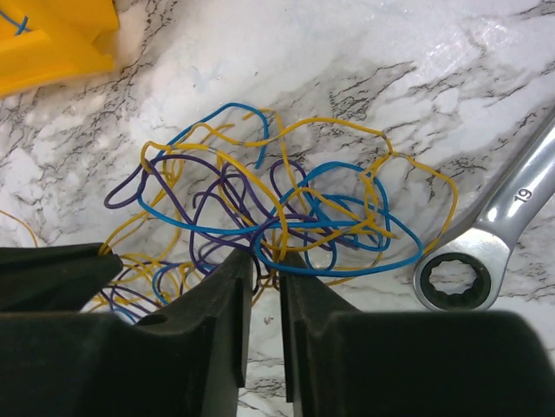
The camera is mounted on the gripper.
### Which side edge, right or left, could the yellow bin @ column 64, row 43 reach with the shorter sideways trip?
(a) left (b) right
a

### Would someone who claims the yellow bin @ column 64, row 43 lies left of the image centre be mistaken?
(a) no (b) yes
a

